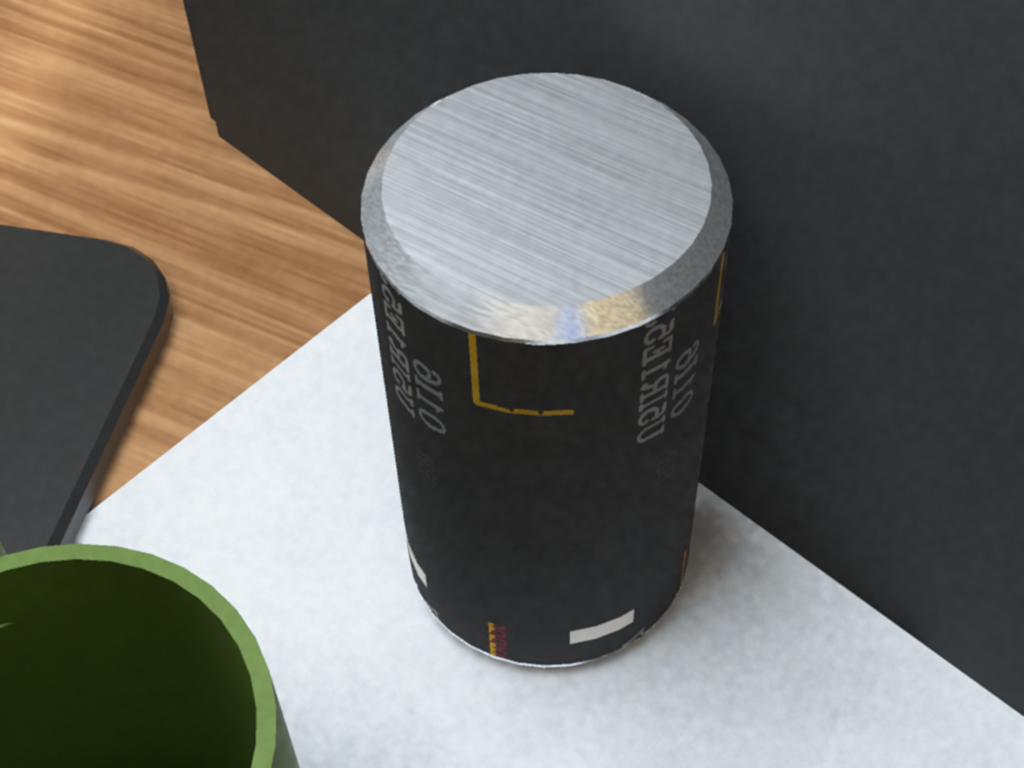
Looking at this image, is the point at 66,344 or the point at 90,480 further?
the point at 66,344

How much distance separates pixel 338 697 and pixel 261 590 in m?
0.03

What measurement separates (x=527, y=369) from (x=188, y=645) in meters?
0.08

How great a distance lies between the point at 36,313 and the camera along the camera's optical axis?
1.313 feet

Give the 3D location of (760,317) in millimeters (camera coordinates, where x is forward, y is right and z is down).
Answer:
(315, 51, -14)

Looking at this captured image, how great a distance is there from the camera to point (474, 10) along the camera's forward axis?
0.32m

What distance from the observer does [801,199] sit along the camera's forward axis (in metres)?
0.28

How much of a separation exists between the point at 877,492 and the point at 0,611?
0.18 metres

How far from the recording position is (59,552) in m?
0.25

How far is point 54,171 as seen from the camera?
1.471 feet

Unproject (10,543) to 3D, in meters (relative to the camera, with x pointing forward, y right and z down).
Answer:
(0.356, -0.117, 0.037)

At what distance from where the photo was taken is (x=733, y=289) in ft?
1.04

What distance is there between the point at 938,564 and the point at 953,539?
1.1 cm

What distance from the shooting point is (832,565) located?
353mm

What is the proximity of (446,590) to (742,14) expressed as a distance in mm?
138

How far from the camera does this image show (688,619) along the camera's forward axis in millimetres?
351

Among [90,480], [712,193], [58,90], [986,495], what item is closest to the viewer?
[712,193]

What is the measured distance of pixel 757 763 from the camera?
0.33 metres

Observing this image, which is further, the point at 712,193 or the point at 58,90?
the point at 58,90

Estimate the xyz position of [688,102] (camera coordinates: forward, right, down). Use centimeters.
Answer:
(29.0, 3.4, -5.4)

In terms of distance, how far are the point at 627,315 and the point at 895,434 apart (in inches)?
3.26

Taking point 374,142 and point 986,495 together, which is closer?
point 986,495

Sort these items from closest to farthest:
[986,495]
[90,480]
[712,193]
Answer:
[712,193] < [986,495] < [90,480]
